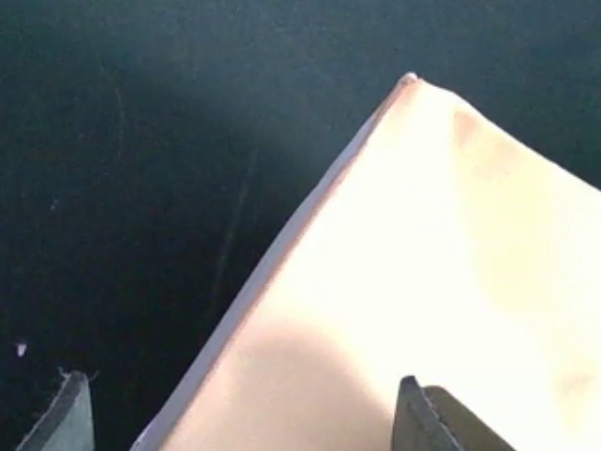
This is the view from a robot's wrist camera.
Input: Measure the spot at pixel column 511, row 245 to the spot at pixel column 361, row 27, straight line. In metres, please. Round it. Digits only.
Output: 0.10
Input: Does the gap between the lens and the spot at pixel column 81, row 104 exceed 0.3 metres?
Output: No
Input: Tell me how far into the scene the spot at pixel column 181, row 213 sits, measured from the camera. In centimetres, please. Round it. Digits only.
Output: 17
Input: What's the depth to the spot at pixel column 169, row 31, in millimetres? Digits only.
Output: 164
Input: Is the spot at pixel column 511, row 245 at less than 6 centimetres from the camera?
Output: No
